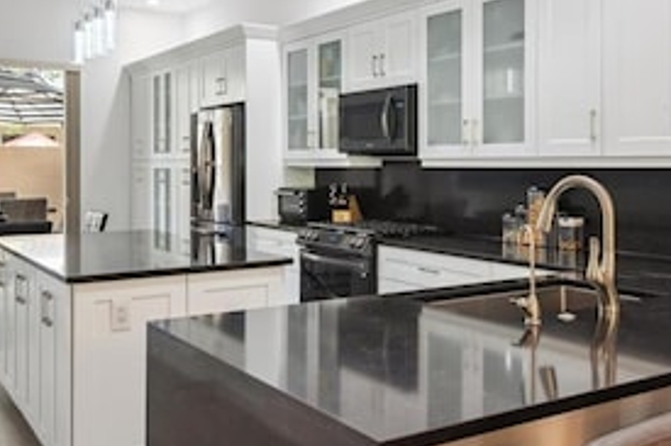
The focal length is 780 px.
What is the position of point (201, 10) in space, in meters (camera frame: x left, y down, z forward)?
(1.34, -2.11, 7.60)

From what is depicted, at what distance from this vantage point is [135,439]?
307 centimetres

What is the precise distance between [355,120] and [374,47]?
1.48ft

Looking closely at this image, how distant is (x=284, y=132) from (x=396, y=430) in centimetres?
450

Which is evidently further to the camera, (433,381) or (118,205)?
(118,205)

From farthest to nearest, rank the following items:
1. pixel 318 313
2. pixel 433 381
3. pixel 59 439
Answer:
pixel 59 439 > pixel 318 313 > pixel 433 381

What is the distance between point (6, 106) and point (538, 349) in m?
6.83

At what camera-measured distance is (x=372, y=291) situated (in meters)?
4.17

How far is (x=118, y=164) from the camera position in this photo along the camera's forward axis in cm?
781

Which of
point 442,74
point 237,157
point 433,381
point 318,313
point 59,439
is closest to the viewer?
point 433,381

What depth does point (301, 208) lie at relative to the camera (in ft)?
16.9

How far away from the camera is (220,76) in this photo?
19.2ft

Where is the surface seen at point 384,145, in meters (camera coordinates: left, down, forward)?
(-0.28, -0.45, 4.45)

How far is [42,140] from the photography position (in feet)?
24.9

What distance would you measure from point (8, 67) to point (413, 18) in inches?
180

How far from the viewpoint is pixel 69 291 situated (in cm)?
288

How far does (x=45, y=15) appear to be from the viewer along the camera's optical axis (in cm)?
727

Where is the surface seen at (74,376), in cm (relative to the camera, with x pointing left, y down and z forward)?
(98, 57, 292)

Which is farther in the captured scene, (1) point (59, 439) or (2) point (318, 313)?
(1) point (59, 439)

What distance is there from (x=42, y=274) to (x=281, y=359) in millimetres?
1974

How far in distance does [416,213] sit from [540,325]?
2950 mm

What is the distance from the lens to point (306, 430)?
4.20ft

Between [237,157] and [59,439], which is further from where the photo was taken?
[237,157]
